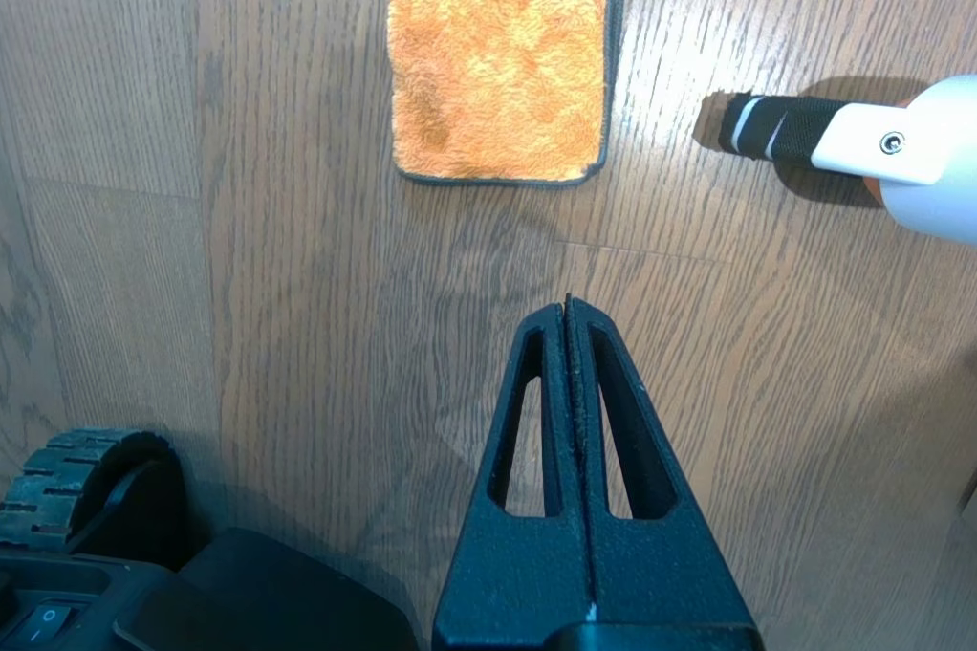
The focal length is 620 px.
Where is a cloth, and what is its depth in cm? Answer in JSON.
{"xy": [500, 88], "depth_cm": 39.1}
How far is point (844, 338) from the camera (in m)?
0.450
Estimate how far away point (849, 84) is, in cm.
38.9
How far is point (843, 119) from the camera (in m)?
0.296
